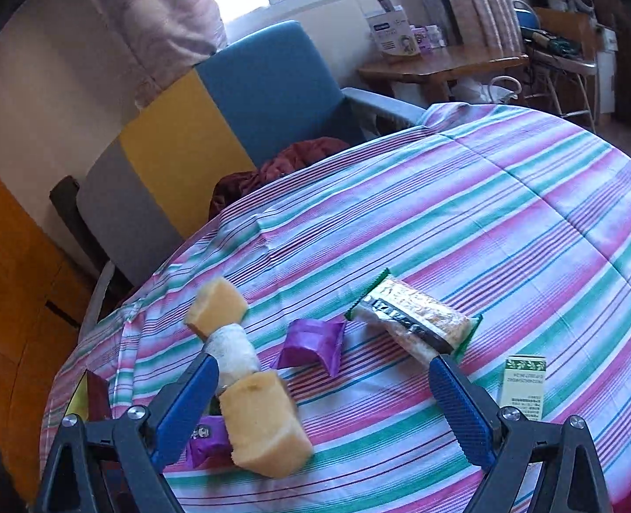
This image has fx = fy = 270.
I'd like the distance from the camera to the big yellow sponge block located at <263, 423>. 166 mm
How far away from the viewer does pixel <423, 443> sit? 145 mm
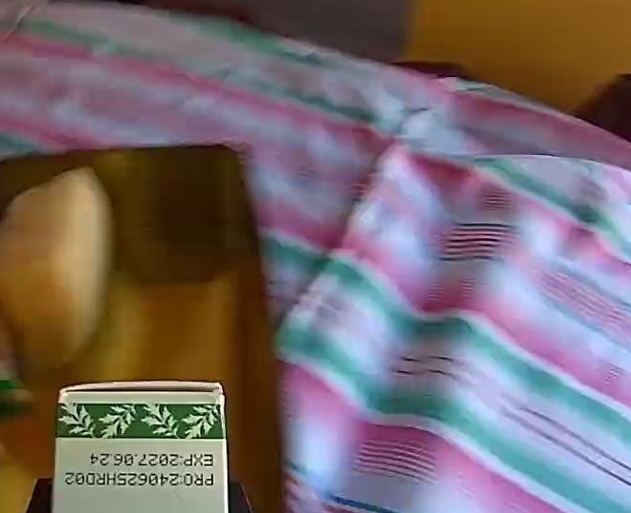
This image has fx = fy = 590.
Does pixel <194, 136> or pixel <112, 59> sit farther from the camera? Pixel <112, 59>
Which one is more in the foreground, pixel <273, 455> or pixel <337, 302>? Pixel <273, 455>
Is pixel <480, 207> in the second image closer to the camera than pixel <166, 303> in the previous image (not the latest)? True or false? True
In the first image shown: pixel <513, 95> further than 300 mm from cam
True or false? True
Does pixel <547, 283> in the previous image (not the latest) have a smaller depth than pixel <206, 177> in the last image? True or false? True
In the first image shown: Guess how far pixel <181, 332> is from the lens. 338 mm
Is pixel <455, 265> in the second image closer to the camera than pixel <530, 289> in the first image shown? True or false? False
